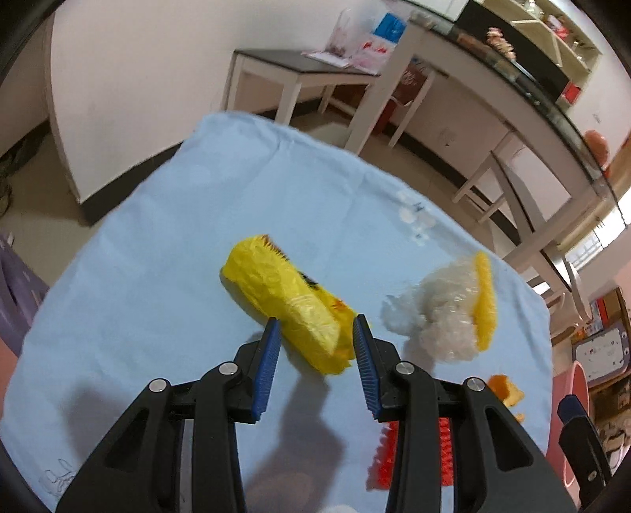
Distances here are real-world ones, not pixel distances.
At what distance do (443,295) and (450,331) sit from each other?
29mm

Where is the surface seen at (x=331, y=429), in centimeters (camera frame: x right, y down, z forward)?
(0.9, 9.6, 11.3)

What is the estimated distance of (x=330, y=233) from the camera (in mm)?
186

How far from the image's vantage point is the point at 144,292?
0.115 m

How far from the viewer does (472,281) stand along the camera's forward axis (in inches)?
6.30

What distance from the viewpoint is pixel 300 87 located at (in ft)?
2.111

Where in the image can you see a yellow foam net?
(485, 304)

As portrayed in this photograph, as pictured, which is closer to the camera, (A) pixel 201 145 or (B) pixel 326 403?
(B) pixel 326 403

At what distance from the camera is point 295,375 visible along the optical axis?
0.410ft

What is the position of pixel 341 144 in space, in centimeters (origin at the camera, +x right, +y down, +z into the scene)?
(14.3, -65.7, 126.9)

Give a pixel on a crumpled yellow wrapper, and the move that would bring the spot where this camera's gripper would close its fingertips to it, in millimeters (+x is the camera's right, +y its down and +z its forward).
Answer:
[290, 300], offset (-13, -14, -7)

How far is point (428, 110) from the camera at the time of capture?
1.318 metres

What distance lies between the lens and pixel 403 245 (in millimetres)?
206

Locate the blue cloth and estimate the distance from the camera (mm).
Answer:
(158, 276), 123 mm

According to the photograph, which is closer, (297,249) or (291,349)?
(291,349)

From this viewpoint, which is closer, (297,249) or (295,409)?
(295,409)

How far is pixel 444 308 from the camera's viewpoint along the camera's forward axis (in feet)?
0.485

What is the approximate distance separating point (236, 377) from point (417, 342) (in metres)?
0.137

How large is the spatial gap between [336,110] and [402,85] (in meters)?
0.497

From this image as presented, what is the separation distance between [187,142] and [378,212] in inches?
7.52
